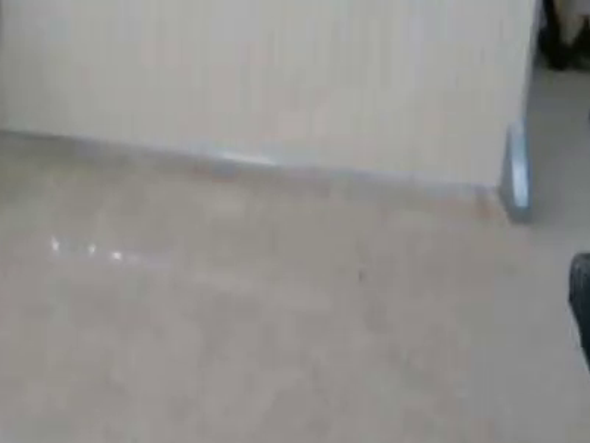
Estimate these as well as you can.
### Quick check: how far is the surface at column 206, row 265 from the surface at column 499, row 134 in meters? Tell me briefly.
Best guess: 0.63 m.

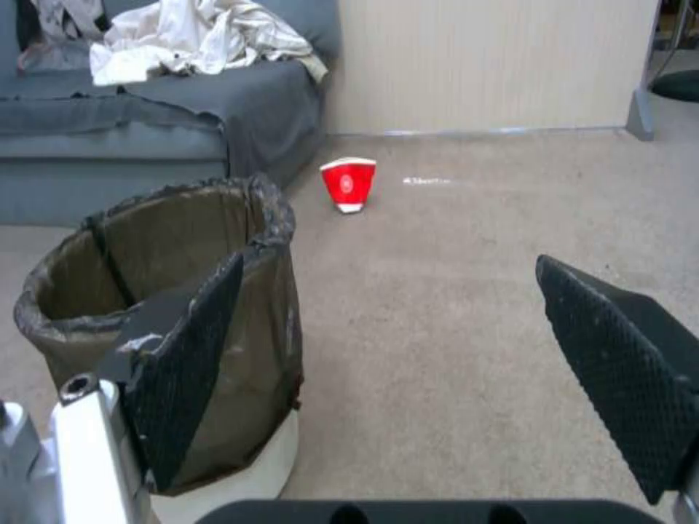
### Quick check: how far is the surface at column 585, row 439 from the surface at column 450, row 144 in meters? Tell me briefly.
Best guess: 1.02 m.

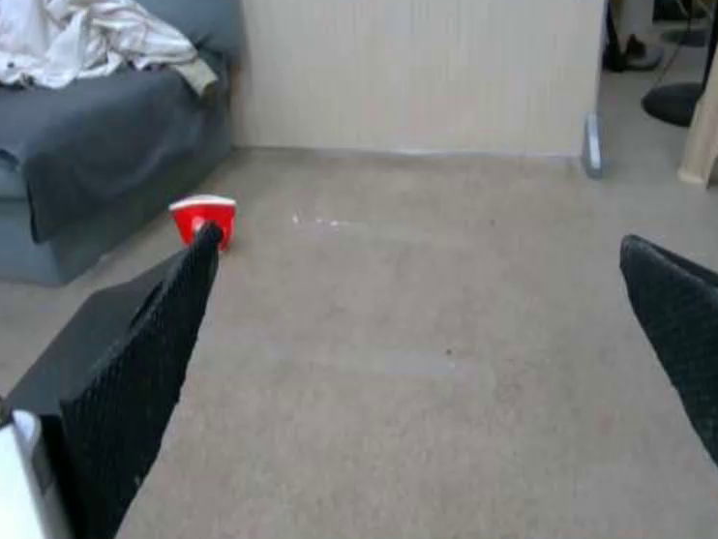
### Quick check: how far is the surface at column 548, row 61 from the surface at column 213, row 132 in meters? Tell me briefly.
Best guess: 1.02 m.

